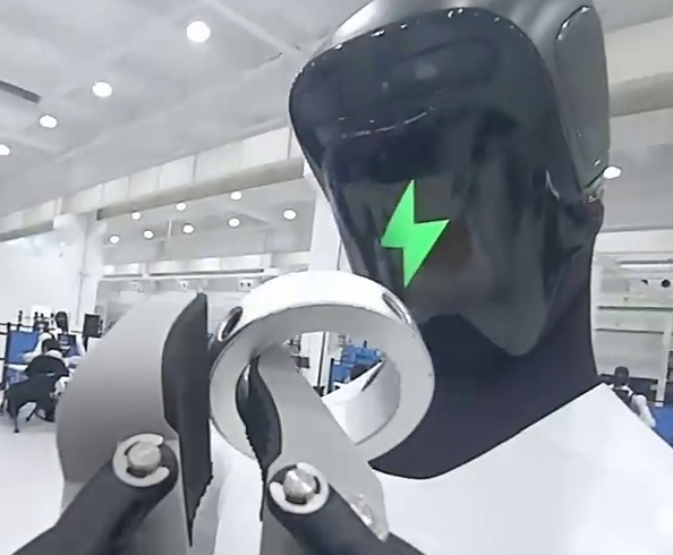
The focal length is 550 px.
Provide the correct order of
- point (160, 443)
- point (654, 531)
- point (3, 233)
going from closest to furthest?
1. point (160, 443)
2. point (654, 531)
3. point (3, 233)

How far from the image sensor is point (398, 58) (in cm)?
29.0

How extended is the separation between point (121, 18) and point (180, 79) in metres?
1.05

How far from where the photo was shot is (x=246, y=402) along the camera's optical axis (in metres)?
0.12

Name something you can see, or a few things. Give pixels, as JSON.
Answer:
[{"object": "big ring", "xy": [308, 309]}]

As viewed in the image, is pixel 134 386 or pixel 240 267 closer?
pixel 134 386

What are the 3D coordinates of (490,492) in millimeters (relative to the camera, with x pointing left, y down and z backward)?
(-80, 112, -291)

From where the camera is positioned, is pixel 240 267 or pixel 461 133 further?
pixel 240 267

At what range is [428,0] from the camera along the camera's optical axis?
284mm

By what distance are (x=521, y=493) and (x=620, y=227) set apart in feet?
25.80

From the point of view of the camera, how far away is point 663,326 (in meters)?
7.25

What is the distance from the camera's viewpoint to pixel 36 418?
506.5 centimetres

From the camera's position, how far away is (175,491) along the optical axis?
3.15 inches

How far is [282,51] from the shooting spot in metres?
5.83

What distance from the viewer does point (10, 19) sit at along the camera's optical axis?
5.26m

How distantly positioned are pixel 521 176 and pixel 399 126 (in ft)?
0.22

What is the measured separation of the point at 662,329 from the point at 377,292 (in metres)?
8.14

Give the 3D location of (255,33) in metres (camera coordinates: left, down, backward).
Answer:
(0.795, -2.379, -5.517)
